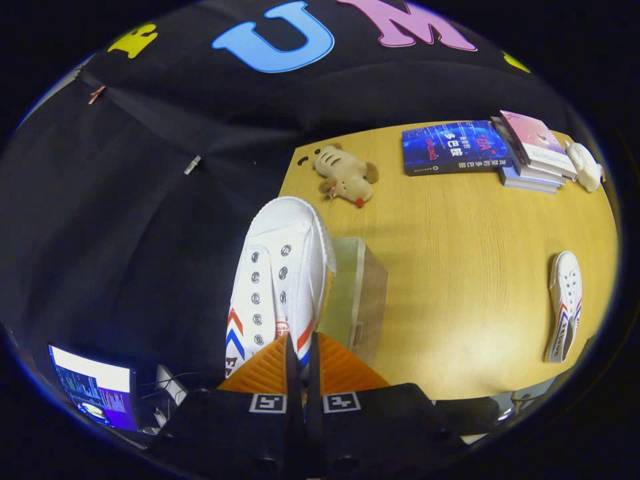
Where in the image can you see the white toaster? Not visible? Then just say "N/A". N/A
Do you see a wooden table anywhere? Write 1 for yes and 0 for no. 1
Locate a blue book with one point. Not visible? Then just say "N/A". 453,148
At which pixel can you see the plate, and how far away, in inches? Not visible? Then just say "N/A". N/A
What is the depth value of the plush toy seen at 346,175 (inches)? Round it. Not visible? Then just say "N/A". About 20 inches
